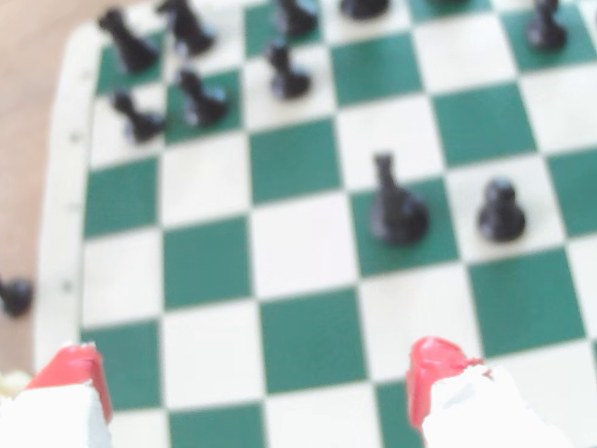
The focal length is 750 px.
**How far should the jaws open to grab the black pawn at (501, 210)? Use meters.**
0.015

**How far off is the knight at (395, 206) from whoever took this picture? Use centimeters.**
24.2

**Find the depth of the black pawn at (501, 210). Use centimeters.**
23.7

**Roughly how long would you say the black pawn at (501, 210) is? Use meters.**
0.021

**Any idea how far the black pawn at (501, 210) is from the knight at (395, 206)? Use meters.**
0.034

